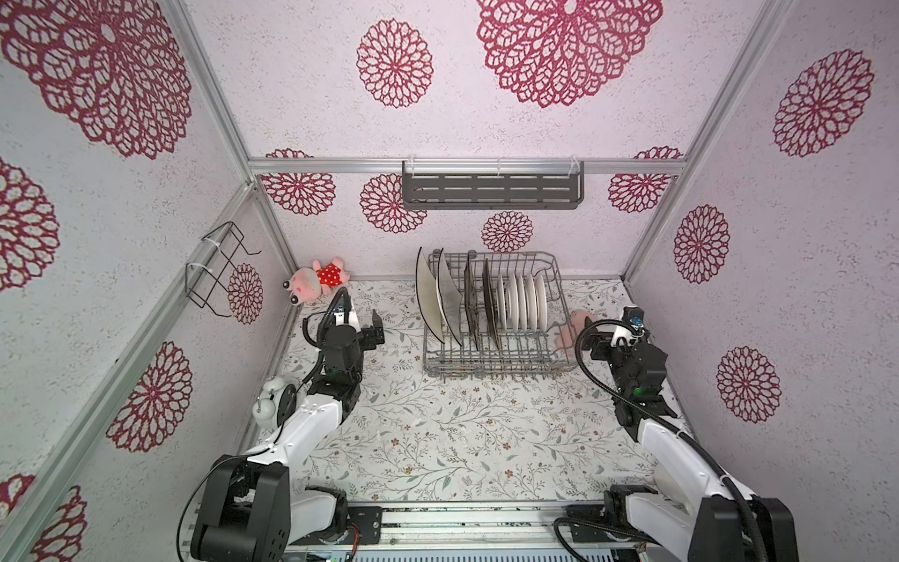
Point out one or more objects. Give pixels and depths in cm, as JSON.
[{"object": "grey wire dish rack", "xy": [480, 321], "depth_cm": 109.7}, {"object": "pink pig plush toy", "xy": [306, 285], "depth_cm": 112.1}]
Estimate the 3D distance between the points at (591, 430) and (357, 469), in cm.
59.2
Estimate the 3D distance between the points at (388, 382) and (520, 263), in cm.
61.3
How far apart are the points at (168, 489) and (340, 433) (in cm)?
34.8
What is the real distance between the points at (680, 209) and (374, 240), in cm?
93.4
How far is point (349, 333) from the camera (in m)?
0.654
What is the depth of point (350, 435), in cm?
88.5
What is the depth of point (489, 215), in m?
1.098
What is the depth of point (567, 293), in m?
1.199
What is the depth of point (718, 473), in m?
0.472
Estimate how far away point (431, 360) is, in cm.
101.9
